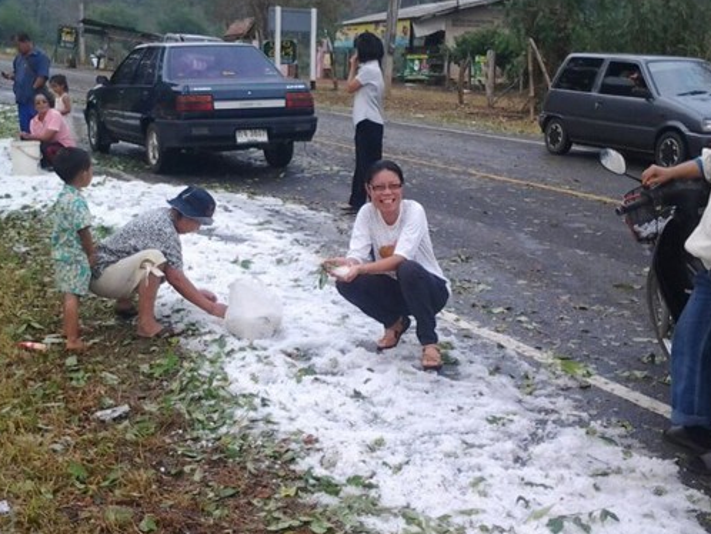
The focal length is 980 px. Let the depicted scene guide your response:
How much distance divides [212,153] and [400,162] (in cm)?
279

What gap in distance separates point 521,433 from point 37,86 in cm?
972

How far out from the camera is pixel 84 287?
19.2ft

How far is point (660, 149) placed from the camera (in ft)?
46.6

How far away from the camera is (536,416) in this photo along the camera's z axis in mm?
4980

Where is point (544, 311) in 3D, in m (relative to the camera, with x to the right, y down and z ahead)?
(1.30, 0.31, 6.89)

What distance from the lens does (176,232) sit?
6.05 metres

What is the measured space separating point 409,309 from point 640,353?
1.52m

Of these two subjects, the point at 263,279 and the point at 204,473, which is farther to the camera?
the point at 263,279

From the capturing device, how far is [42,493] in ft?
13.5

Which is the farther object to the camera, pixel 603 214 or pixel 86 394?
pixel 603 214

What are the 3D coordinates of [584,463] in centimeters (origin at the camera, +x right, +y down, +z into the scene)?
(102, 88, 446)

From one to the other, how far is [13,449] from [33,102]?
32.4 ft

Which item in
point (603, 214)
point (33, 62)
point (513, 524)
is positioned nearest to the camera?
point (513, 524)

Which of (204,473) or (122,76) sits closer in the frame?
(204,473)

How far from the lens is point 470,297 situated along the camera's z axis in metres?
7.22

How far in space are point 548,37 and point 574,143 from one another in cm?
997

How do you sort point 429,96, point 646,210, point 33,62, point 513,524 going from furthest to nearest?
point 429,96, point 33,62, point 646,210, point 513,524

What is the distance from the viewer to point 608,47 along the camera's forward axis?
23.3m

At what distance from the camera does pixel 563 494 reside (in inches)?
164

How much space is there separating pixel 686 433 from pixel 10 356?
3.76m

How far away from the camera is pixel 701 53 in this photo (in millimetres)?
21866

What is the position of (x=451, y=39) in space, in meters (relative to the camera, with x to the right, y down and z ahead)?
(4.57, -10.85, 47.55)
